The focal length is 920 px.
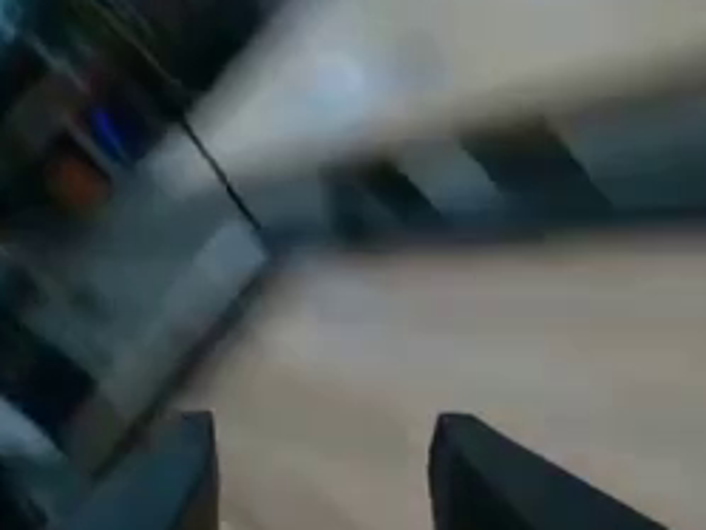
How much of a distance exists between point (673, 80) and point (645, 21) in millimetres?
80

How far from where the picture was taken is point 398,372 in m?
0.61

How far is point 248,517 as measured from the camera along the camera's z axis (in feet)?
2.01

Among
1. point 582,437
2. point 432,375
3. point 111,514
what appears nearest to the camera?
point 111,514

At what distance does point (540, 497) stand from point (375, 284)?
65.0 cm

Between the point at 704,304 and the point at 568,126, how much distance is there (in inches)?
9.52

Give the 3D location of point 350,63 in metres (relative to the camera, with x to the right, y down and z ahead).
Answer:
(-0.008, -0.245, 1.145)

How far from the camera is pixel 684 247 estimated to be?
0.50m

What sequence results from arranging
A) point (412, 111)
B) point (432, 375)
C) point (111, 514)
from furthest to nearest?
1. point (412, 111)
2. point (432, 375)
3. point (111, 514)

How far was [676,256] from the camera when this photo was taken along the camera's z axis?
50.3 cm

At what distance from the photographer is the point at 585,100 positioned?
644 millimetres

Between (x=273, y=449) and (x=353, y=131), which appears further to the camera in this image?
(x=353, y=131)

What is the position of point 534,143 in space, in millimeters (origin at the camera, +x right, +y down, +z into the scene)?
(130, -89, 703)

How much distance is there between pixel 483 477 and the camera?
88 millimetres

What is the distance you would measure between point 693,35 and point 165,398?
52.8 centimetres

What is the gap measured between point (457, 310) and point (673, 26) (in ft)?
0.73

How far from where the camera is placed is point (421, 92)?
2.862 feet

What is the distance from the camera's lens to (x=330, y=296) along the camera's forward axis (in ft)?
2.55

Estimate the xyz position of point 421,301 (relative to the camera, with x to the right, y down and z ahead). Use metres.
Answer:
(0.045, 0.026, 0.662)

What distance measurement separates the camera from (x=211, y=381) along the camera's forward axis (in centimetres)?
83.0

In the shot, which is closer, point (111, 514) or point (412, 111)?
point (111, 514)

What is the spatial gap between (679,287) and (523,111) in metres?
0.25

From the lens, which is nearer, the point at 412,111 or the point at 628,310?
the point at 628,310
